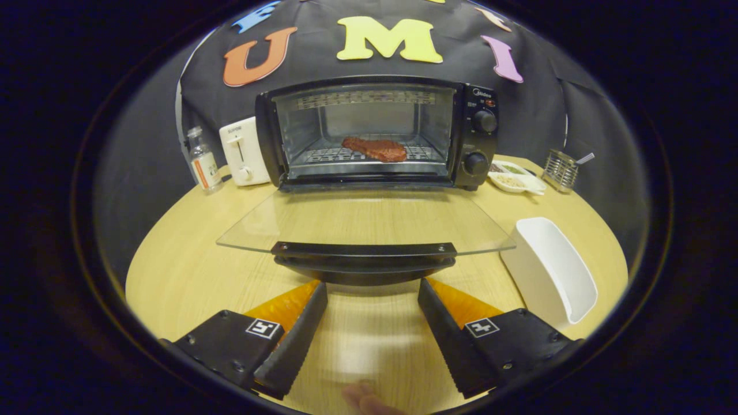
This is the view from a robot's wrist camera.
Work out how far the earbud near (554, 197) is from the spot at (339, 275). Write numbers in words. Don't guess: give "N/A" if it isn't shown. N/A
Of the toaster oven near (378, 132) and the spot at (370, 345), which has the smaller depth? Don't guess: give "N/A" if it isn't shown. the spot at (370, 345)
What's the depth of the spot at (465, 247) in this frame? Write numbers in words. seven inches
